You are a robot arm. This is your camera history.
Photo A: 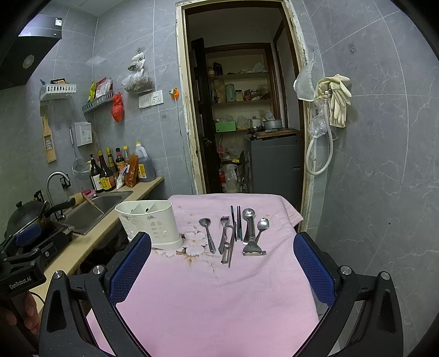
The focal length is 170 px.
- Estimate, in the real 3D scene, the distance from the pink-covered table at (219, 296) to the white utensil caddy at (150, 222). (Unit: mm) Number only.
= 245
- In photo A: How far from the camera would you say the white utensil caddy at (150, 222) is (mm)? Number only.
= 394
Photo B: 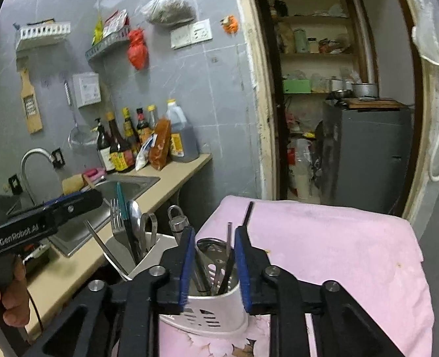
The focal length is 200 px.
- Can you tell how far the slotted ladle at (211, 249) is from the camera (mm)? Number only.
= 177
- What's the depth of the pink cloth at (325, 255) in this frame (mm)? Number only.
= 300
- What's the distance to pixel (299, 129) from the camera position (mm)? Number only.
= 1801
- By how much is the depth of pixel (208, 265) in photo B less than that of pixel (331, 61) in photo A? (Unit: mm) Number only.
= 362
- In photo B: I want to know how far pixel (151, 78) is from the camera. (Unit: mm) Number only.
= 764
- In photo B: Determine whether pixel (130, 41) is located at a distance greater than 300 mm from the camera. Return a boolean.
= true
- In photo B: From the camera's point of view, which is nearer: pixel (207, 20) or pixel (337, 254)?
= pixel (337, 254)
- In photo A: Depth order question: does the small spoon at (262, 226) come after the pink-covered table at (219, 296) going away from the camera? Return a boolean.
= true
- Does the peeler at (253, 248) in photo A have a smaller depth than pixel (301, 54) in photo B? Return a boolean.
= true
